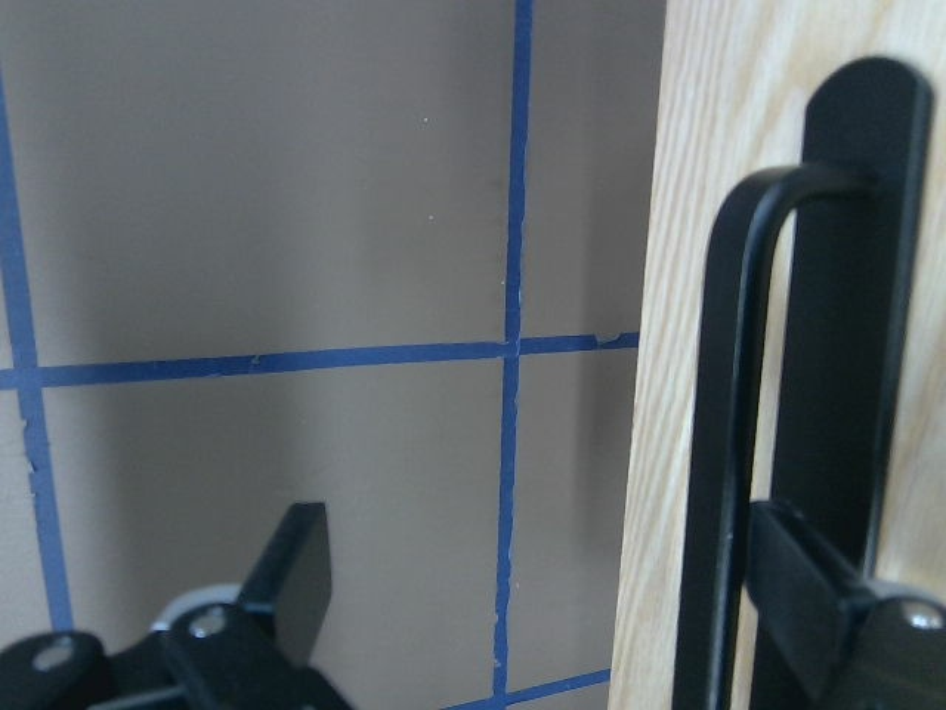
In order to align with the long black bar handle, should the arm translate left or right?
right
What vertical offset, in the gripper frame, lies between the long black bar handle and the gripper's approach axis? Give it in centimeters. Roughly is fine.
up by 7
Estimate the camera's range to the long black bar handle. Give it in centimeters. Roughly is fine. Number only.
13
